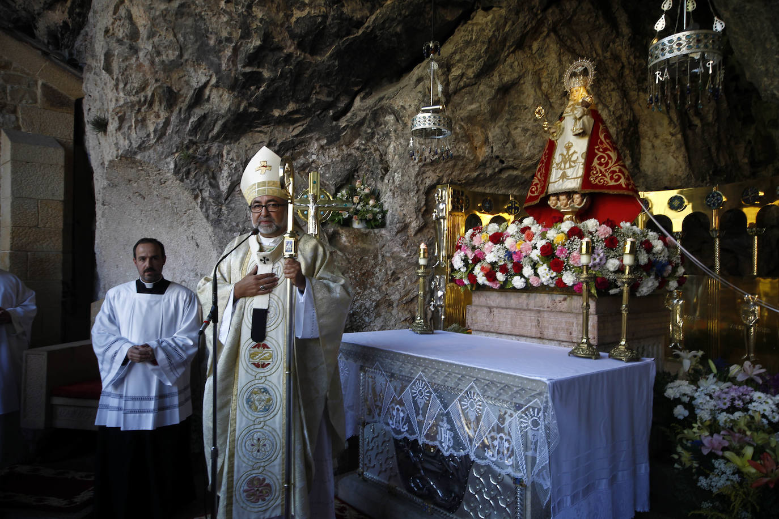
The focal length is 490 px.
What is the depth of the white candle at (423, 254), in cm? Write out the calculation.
Opposite edges: (423, 242), (423, 265)
True span ≈ 21.8 cm
Span in pixels = 265 - 242 = 23 px
Distance from the camera = focal length * true span / span in pixels = 490 * 21.8 / 23 = 464.4 cm
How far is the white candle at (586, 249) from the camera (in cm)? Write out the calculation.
Opposite edges: (585, 237), (585, 265)
True span ≈ 18.4 cm
Span in pixels = 265 - 237 = 28 px
Distance from the camera = focal length * true span / span in pixels = 490 * 18.4 / 28 = 322.0 cm
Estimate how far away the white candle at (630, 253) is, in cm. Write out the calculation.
Opposite edges: (630, 238), (627, 266)
True span ≈ 18.1 cm
Span in pixels = sqrt((630 - 627)^2 + (266 - 238)^2) = 28 px
Distance from the camera = focal length * true span / span in pixels = 490 * 18.1 / 28 = 316.8 cm
